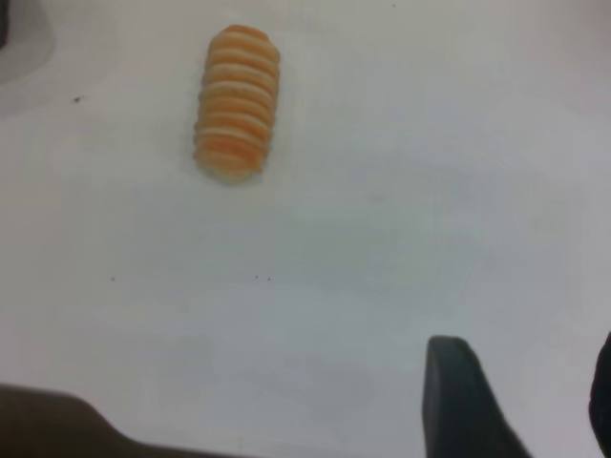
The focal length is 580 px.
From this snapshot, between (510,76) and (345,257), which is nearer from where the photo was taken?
(345,257)

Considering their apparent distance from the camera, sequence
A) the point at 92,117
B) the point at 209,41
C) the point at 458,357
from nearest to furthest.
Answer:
1. the point at 458,357
2. the point at 92,117
3. the point at 209,41

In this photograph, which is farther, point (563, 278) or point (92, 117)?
point (92, 117)

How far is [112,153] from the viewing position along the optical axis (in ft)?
1.60

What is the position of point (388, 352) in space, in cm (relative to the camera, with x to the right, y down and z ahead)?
(6.4, 8.7, 42.6)

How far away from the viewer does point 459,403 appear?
0.10 metres

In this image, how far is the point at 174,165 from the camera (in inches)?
19.17

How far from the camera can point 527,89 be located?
1.791ft

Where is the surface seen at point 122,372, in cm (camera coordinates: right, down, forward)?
(-12.4, 9.7, 40.9)

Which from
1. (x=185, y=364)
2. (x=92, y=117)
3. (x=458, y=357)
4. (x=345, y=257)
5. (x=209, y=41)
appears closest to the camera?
(x=458, y=357)

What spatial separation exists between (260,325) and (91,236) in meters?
0.15

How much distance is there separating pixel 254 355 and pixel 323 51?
0.30 m

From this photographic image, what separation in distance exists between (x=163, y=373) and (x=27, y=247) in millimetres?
147

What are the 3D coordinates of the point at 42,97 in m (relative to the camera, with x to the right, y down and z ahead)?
(-0.224, -0.118, 0.509)

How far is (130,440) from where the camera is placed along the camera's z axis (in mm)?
390

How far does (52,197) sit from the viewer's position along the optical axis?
46.6cm

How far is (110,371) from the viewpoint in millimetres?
409

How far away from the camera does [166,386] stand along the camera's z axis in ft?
1.33

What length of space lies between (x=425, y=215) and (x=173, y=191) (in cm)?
20.8

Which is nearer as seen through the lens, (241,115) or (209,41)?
(241,115)

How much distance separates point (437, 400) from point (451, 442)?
0.02m

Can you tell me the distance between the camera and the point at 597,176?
0.51 metres

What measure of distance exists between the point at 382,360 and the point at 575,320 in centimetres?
15.4
